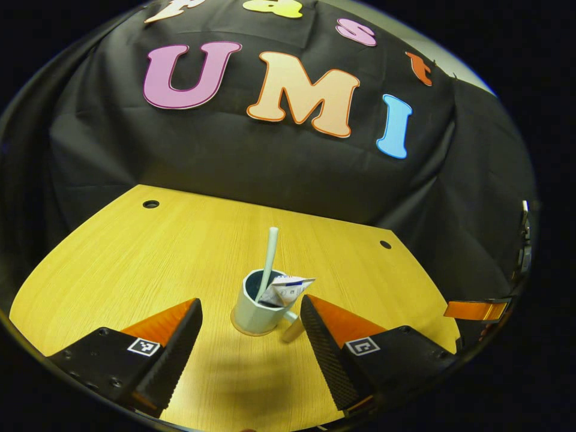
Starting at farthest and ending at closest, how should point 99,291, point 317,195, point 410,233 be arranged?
point 410,233, point 317,195, point 99,291

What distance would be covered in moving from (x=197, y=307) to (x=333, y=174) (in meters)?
0.635

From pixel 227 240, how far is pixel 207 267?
0.376ft

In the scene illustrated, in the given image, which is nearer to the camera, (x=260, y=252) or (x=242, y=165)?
(x=260, y=252)

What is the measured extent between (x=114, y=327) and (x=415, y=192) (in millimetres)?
1095

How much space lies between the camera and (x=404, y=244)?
88.9cm

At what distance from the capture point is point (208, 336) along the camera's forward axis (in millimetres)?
222

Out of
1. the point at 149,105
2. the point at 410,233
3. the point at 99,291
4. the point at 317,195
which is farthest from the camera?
the point at 410,233

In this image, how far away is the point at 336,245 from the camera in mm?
593

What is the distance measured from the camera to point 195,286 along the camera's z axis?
30.6cm

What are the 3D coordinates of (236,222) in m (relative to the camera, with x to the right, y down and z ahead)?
(-0.153, 0.023, 0.552)

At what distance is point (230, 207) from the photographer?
0.627 m

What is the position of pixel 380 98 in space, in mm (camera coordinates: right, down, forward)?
(363, -477, 510)

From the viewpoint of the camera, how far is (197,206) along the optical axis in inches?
22.53

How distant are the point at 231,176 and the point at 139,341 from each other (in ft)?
2.000

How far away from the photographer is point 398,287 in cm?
47.1

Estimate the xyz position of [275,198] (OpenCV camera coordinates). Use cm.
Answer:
(-4.5, -7.2, 68.1)

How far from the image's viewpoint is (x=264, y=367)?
0.201 m

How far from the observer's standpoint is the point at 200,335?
0.719 ft

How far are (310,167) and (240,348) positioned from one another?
60.0 cm

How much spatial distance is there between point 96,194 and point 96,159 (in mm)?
165

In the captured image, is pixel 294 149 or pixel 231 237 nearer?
pixel 231 237

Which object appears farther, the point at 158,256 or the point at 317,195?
the point at 317,195
